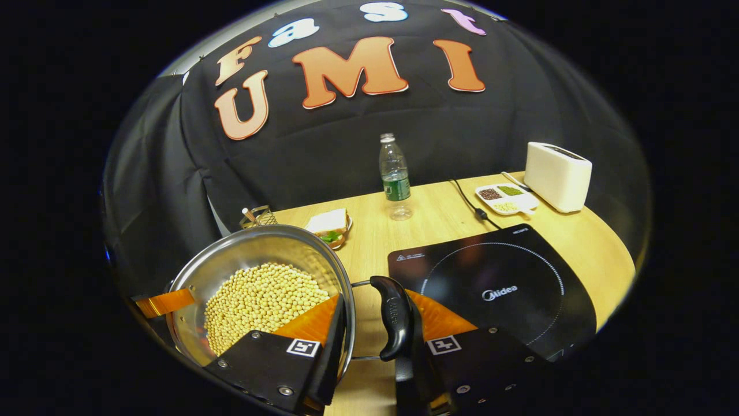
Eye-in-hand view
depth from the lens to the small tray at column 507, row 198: 38.8 cm
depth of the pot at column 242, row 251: 21.8 cm
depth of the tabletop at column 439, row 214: 43.7 cm
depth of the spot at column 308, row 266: 20.4 cm
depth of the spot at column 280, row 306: 17.6 cm
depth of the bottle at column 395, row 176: 39.4 cm
